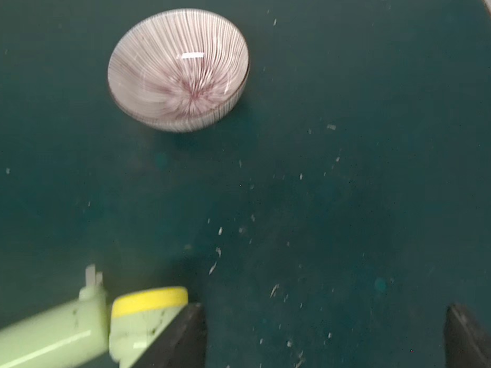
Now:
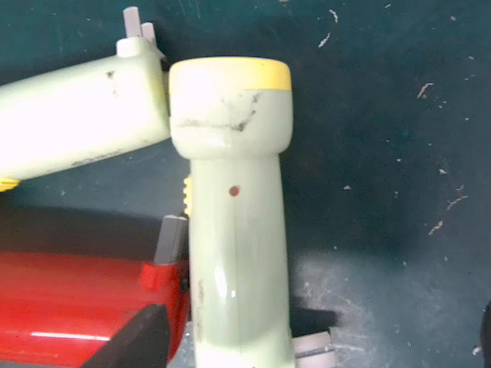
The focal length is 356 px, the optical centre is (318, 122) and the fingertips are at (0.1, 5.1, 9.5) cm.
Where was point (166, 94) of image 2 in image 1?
[108, 319]
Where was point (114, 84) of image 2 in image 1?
[76, 318]
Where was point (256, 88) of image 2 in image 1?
[164, 305]
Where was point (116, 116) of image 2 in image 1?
[75, 340]
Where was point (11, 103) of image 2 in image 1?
[5, 341]
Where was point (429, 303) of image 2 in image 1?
out of view
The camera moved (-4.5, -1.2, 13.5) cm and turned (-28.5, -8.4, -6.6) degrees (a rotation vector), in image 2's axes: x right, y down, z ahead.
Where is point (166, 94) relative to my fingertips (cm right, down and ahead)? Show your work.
In image 1: (108, 319)
Lens distortion: small, but non-square pixels can throw off triangulation
Depth ~ 14.3 cm
Right of the camera = (x - centre x) * depth / focal length = (166 - 318) * 14.3 / 356 = -6.1 cm
Down from the camera = (y - centre y) * depth / focal length = (94 - 122) * 14.3 / 356 = -1.1 cm
From the fingertips = (right, down, depth) - fingertips = (-6.1, -1.1, 14.3) - (0.1, 5.1, 9.5) = (-6.2, -6.2, 4.8) cm
Is that point where the fingertips would close? no
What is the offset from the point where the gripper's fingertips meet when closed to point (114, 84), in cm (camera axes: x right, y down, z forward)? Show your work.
In image 1: (76, 318)
Lens distortion: small, but non-square pixels can throw off triangulation
Depth ~ 13.5 cm
Right of the camera = (x - centre x) * depth / focal length = (114 - 318) * 13.5 / 356 = -7.7 cm
Down from the camera = (y - centre y) * depth / focal length = (84 - 122) * 13.5 / 356 = -1.4 cm
From the fingertips = (right, down, depth) - fingertips = (-7.7, -1.4, 13.5) - (0.1, 5.1, 9.5) = (-7.8, -6.5, 4.0) cm
Is that point where the fingertips would close? no
